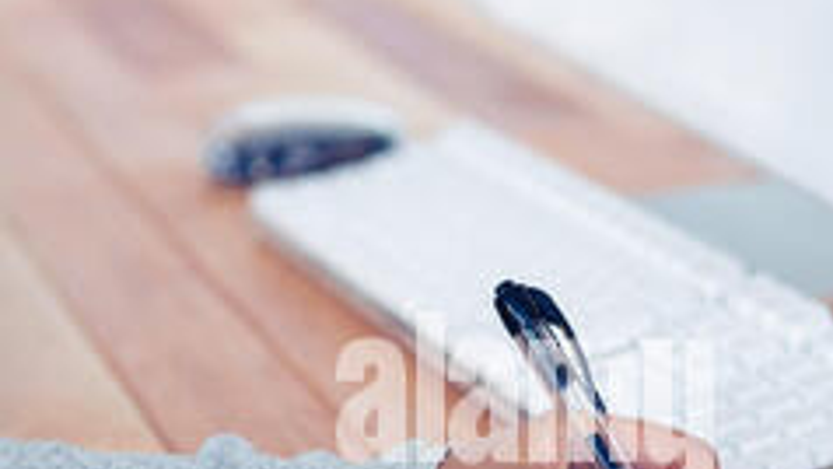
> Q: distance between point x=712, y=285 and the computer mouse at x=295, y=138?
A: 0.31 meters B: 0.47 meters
A
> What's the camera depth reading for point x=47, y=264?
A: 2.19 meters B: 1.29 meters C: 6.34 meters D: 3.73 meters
B
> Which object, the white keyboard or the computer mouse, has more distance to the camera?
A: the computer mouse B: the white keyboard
A
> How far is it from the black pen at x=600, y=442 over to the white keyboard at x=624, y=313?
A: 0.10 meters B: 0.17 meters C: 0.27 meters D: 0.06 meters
B
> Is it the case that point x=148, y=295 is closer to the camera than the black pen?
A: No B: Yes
A
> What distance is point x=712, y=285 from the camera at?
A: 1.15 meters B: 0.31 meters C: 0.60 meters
A
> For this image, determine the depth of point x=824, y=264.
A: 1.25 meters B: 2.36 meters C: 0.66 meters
A
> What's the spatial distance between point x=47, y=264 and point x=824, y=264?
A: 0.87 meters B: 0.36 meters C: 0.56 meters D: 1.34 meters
B
